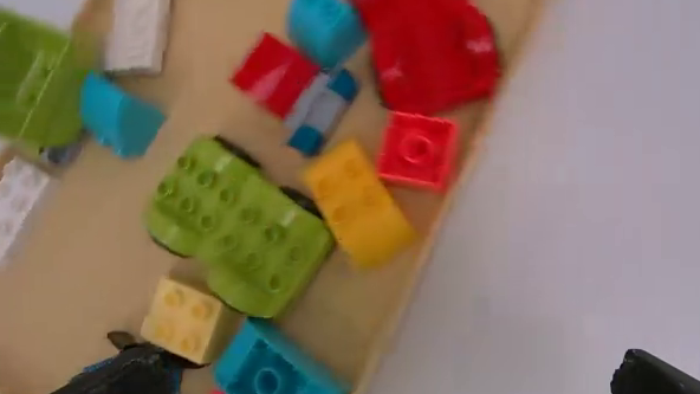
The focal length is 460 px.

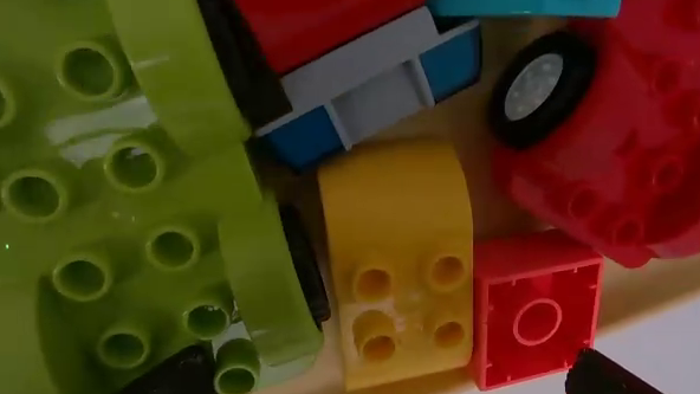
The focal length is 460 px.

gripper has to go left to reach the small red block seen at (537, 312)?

nope

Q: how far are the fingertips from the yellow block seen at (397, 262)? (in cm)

2.3

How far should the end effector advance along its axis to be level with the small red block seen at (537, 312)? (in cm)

2.3

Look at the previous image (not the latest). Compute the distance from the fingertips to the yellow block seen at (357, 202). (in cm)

12.6

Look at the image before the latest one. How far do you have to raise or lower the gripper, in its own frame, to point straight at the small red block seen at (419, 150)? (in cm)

up: 0.2

